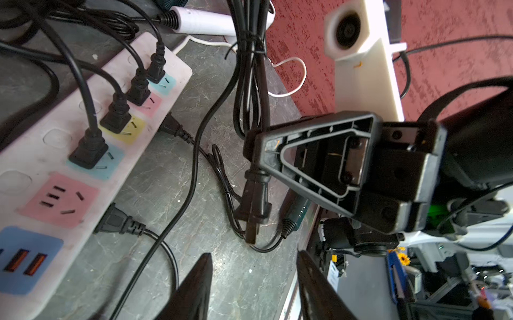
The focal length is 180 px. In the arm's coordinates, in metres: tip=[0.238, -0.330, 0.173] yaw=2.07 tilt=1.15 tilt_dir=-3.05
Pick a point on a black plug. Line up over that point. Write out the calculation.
Black plug: at (254, 205)
Spot straight below the gripper: (158, 265)
Gap right in the image ~ -0.007 m, after correcting for the viewing angle (in raw pixels, the point is right of the landing spot)
Gap up in the image ~ 0.024 m
Image right, in the arm's axes = (cos(yaw), sin(yaw)) = (cos(2.07), sin(2.07)) = (-0.479, 0.878)
Image up, in the arm's axes = (-sin(yaw), cos(yaw)) = (-0.878, -0.479)
Move = gap right * image right + gap up * image up = -0.007 * (-0.479, 0.878) + 0.024 * (-0.878, -0.479) = (-0.018, -0.018) m
Goal = tip + move = (0.238, -0.330) + (-0.018, -0.018) = (0.220, -0.348) m
Distance to move = sqrt((-0.018)**2 + (-0.018)**2) = 0.025 m
Lined up before moving (within 0.02 m)? 0.025 >= 0.02, so no
